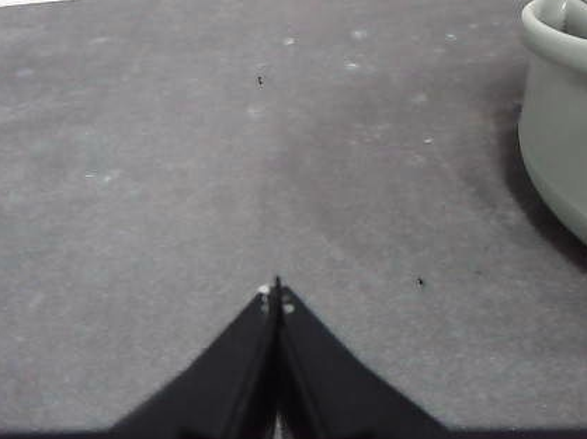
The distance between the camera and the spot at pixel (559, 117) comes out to 28 cm.
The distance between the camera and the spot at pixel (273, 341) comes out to 11 cm.
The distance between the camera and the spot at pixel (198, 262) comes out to 33 cm.
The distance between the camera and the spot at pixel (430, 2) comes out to 63 cm.
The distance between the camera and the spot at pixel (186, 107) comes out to 48 cm.
